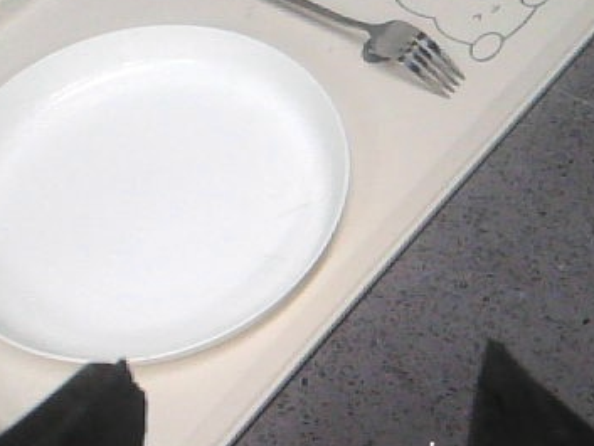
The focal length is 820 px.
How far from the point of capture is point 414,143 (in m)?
0.387

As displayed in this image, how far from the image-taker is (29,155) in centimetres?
39.8

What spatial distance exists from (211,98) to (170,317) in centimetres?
12.2

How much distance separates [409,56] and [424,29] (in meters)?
0.023

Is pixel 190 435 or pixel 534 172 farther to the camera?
pixel 534 172

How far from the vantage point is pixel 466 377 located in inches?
12.61

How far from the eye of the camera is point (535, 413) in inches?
3.94

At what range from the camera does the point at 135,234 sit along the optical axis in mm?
367

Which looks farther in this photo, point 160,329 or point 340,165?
point 340,165

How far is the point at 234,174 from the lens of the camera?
0.382 meters

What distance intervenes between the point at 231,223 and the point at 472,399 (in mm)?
128

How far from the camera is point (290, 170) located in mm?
379

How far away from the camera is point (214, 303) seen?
13.52 inches

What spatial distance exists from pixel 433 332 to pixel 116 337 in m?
0.129

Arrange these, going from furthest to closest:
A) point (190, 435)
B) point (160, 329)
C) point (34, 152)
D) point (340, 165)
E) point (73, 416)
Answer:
point (34, 152)
point (340, 165)
point (160, 329)
point (190, 435)
point (73, 416)

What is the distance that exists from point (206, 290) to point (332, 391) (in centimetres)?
6.9

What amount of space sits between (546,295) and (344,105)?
13.5 cm

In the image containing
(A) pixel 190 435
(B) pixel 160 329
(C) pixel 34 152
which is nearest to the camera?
(A) pixel 190 435

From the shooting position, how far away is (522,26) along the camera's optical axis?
1.388 feet

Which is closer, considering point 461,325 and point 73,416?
point 73,416

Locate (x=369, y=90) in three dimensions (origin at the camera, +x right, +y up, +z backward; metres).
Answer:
(0.036, 0.066, -0.408)

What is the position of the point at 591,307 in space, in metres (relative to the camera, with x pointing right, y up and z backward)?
(0.119, -0.034, -0.333)

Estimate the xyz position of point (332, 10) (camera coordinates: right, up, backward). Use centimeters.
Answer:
(1.9, 11.3, -44.2)
